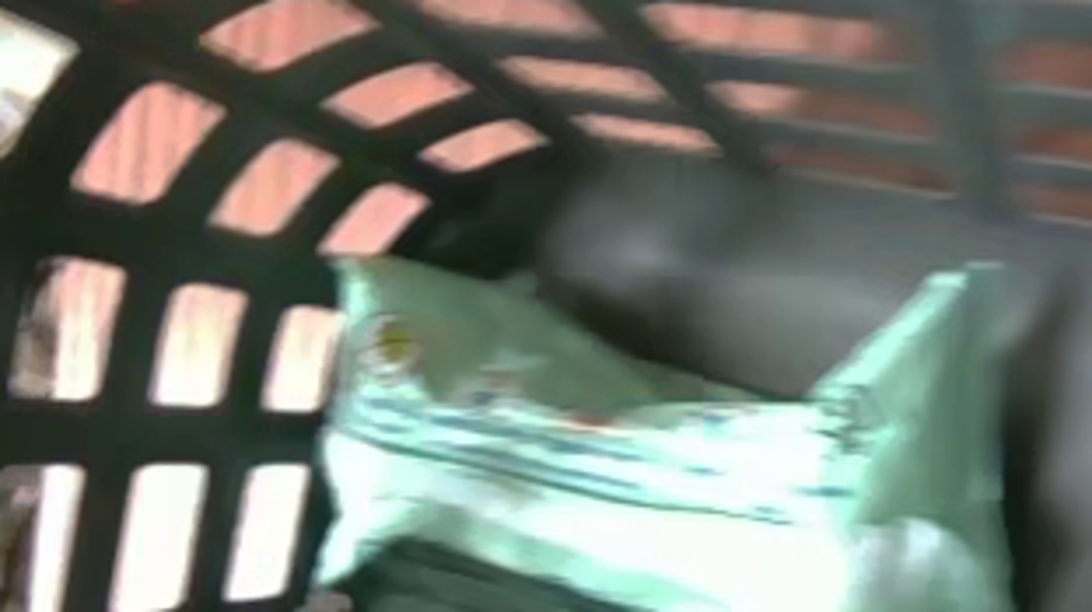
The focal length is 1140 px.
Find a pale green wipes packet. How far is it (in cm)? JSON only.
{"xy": [782, 522], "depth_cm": 15.0}
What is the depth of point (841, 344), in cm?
18.6
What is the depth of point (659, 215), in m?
0.19
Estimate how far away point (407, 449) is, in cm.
17.6
